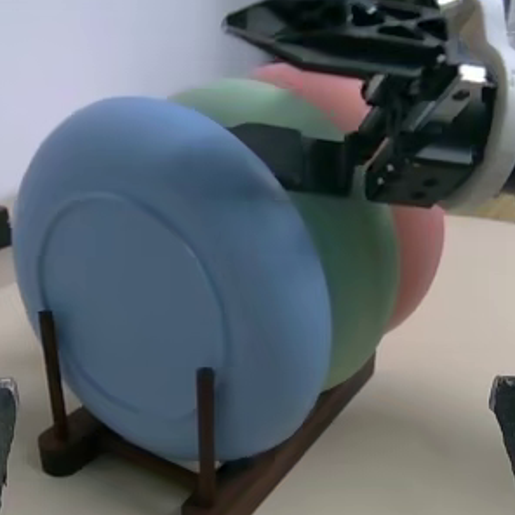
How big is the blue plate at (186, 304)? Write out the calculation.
Actual size ≈ 17.3 cm
Opposite edges: (75, 113), (269, 447)
Size in pixels = √((269 - 75)² + (447 - 113)²) = 386 px
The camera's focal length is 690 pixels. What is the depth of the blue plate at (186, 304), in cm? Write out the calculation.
Depth = focal length × actual size / size in pixels = 690 × 17.3 / 386 = 30.9 cm
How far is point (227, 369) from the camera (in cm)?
29.5
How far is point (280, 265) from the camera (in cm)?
26.9
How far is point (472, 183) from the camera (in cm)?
26.6
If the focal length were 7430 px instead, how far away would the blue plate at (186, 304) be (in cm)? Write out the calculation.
Depth = focal length × actual size / size in pixels = 7430 × 17.3 / 386 = 333.0 cm
